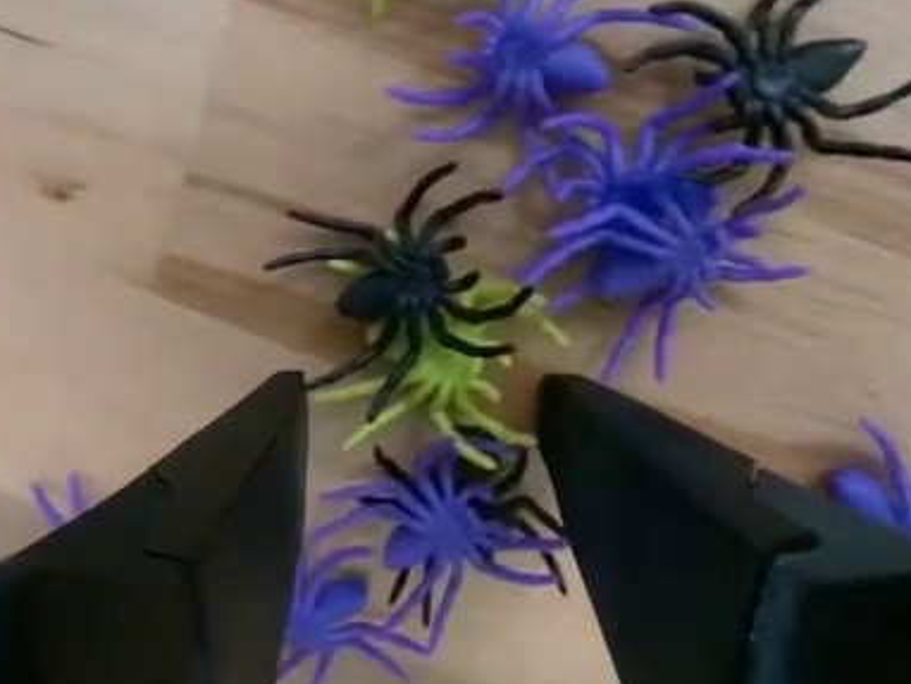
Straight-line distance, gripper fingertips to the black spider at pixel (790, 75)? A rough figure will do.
6 centimeters

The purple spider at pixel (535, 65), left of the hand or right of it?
right

